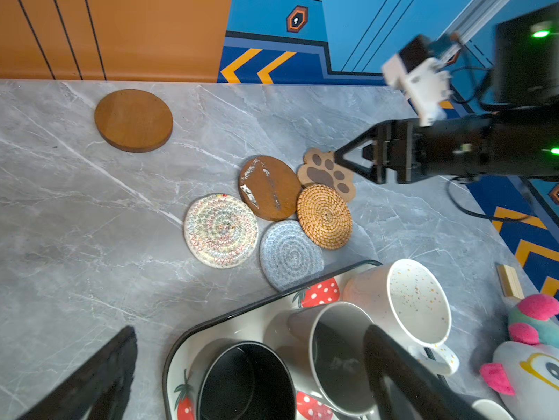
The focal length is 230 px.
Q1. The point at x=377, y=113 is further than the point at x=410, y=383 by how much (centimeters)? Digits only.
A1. 54.6

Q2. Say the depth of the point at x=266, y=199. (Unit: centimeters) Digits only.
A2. 37.2

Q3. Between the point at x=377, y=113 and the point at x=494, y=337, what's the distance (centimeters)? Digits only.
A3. 47.7

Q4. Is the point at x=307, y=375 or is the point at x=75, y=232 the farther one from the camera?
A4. point at x=75, y=232

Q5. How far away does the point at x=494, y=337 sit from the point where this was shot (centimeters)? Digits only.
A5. 46.3

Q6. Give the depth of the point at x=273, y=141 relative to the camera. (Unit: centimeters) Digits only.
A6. 44.1

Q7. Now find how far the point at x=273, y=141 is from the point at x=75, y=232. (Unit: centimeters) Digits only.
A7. 33.0

